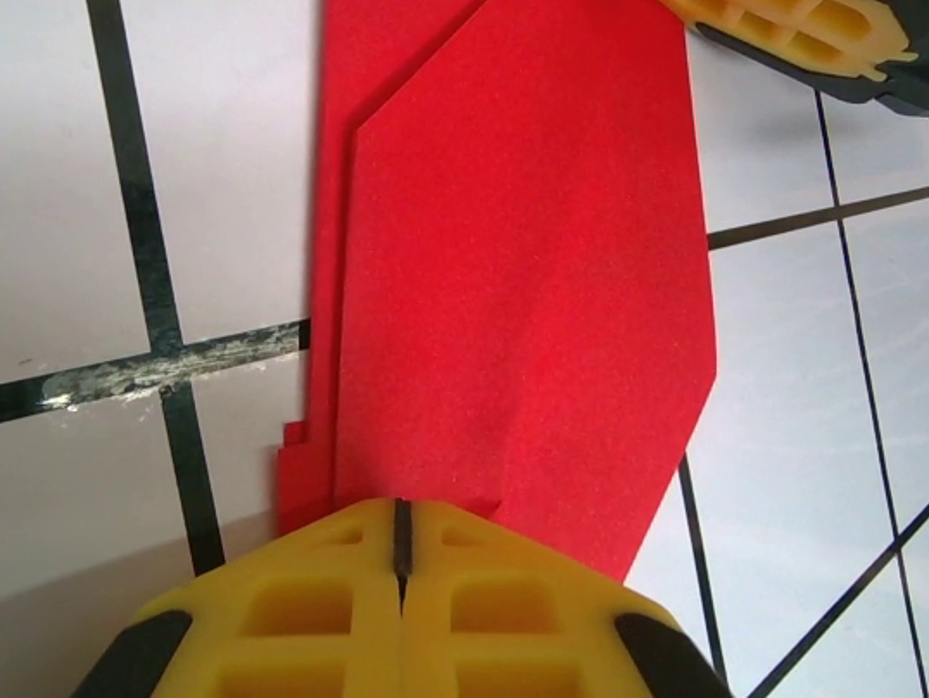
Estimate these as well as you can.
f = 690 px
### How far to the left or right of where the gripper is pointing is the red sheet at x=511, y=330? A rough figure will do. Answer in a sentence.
The off-center distance of the red sheet at x=511, y=330 from the gripper centerline is 18 millimetres right.

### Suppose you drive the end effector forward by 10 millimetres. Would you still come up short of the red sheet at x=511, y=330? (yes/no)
yes

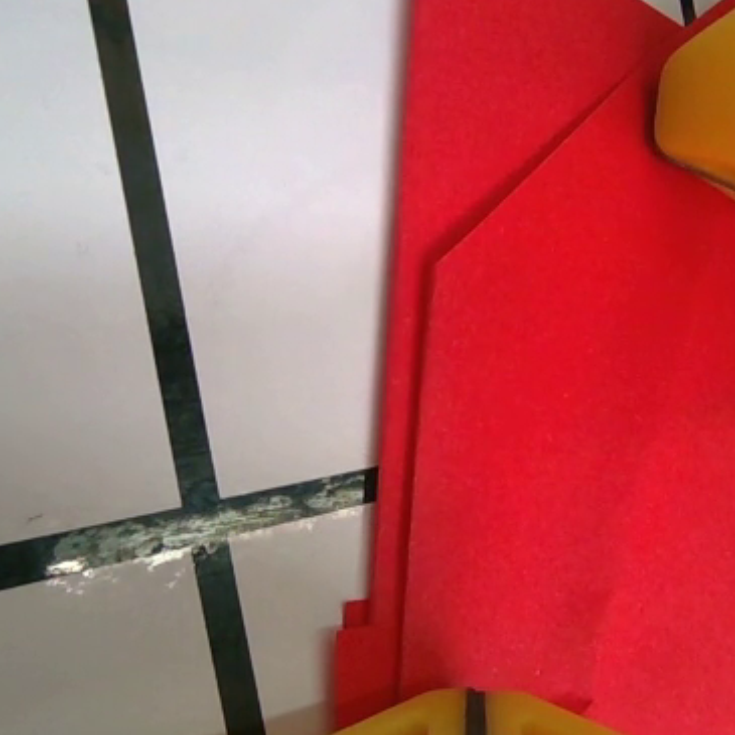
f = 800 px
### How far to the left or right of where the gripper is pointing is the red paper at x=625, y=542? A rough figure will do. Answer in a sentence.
The off-center distance of the red paper at x=625, y=542 from the gripper centerline is 22 millimetres right.

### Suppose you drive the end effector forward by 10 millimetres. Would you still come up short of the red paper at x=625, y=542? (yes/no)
yes

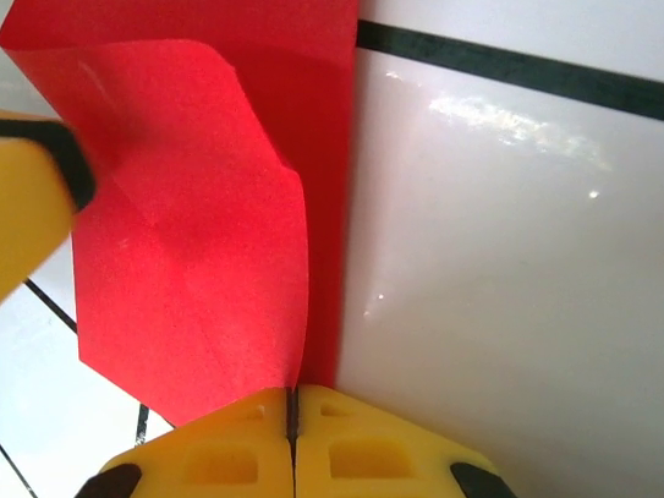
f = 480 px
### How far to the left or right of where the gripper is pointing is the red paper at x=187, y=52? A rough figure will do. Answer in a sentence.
The off-center distance of the red paper from the gripper centerline is 19 millimetres left.

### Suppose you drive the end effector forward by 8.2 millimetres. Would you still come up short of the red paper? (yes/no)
yes

